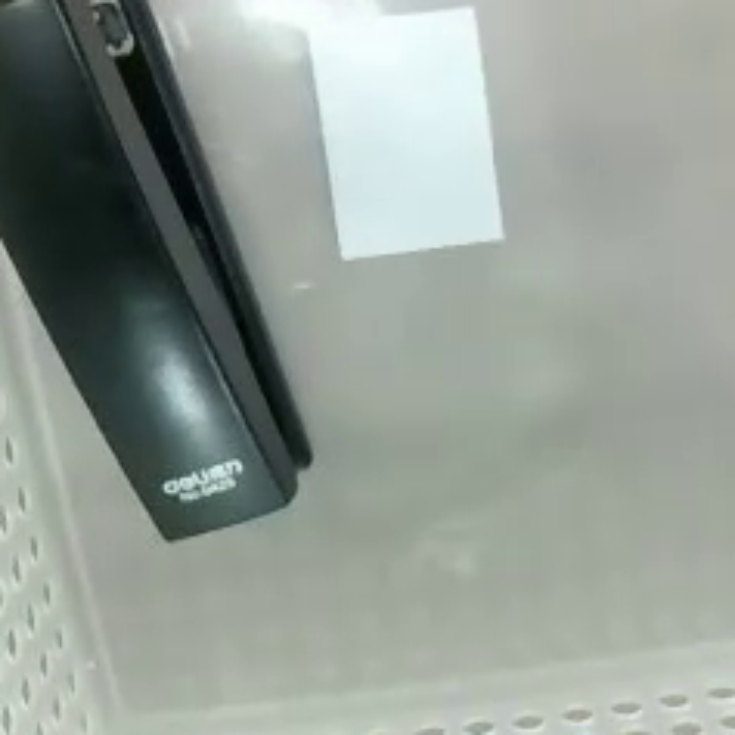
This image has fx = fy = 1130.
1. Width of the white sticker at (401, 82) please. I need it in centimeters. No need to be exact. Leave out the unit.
3
